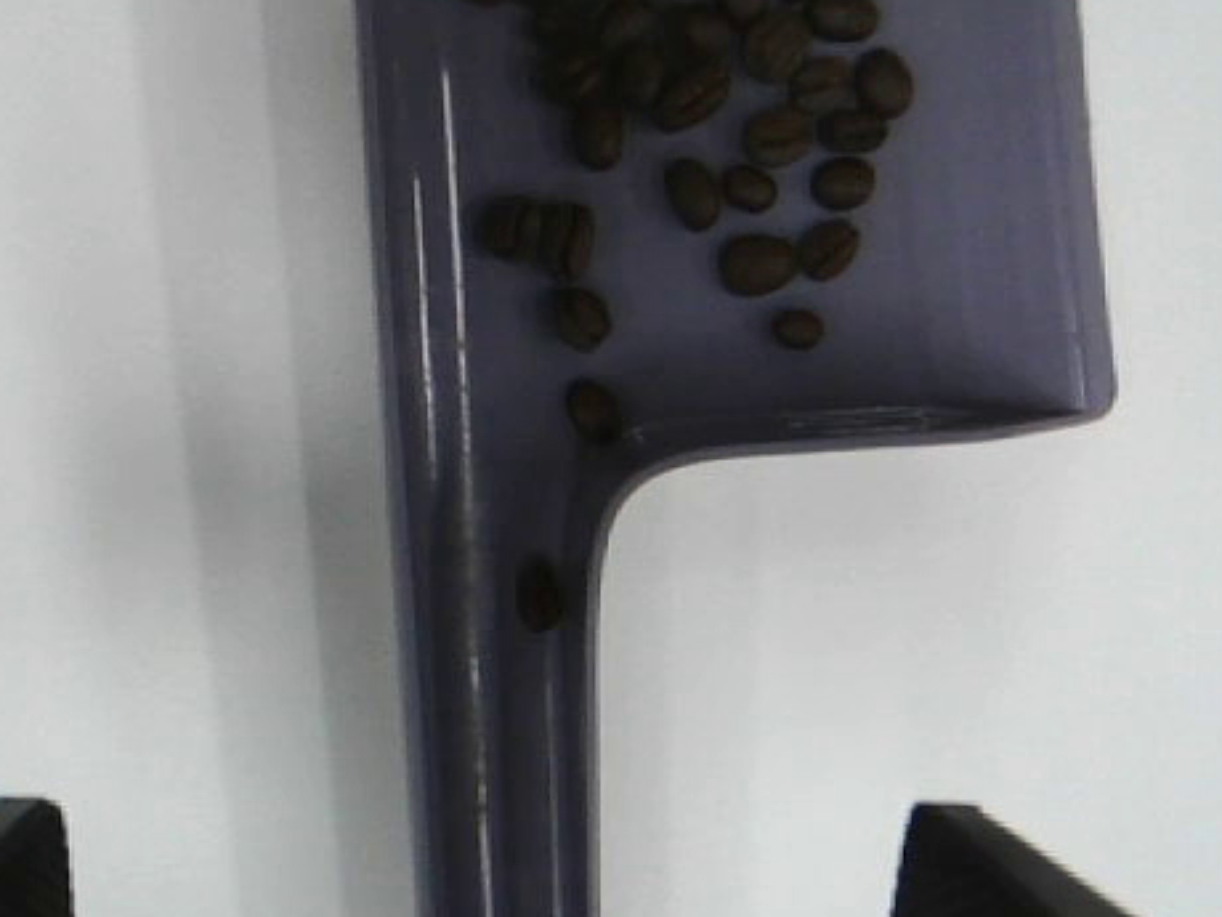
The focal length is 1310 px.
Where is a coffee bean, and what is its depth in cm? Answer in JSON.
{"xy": [755, 264], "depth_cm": 22.1}
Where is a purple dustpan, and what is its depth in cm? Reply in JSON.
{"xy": [968, 314], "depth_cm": 22.8}
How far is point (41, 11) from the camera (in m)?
0.20
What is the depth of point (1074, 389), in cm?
23.3
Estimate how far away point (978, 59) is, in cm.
21.9
